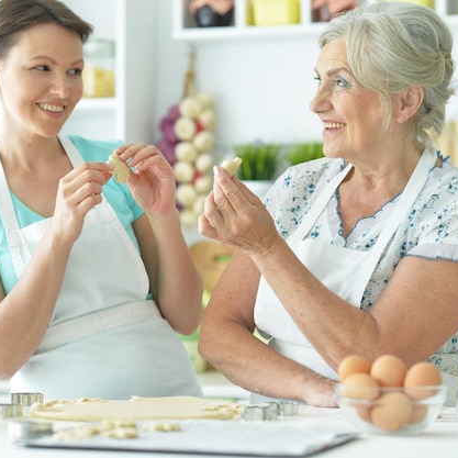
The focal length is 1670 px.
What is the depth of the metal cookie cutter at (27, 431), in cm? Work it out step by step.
Edge pixels: (7, 430), (53, 428)
True size across the line of sight ≈ 5.3 cm
Size in the image = √((53 - 7)² + (430 - 428)²) = 46 px
Depth = focal length × true size / size in the image = 1670 × 5.3 / 46 = 192.4 cm
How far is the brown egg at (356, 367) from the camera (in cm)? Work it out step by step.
Edge pixels: (337, 371), (371, 362)
True size across the line of sight ≈ 4.1 cm
Size in the image = √((371 - 337)² + (371 - 362)²) = 35 px
Depth = focal length × true size / size in the image = 1670 × 4.1 / 35 = 195.6 cm
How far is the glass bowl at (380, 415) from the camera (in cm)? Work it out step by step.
Edge pixels: (336, 400), (445, 400)
True size across the line of sight ≈ 12.6 cm
Size in the image = 445 - 336 = 109 px
Depth = focal length × true size / size in the image = 1670 × 12.6 / 109 = 193.0 cm
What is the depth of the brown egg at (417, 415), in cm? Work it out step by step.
Edge pixels: (418, 404), (418, 423)
True size across the line of sight ≈ 2.2 cm
Size in the image = 423 - 404 = 19 px
Depth = focal length × true size / size in the image = 1670 × 2.2 / 19 = 193.4 cm
